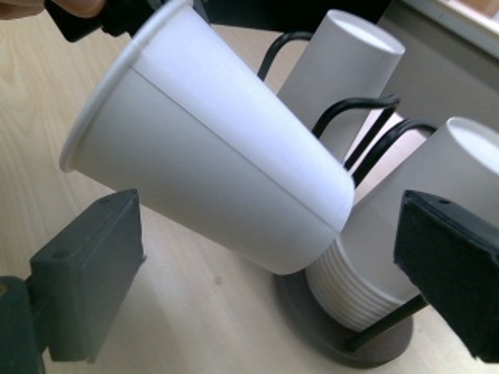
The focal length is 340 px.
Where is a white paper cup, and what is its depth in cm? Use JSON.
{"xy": [186, 134], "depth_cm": 9.8}
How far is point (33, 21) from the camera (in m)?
0.372
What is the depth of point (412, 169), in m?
0.175
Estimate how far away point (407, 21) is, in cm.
146.8
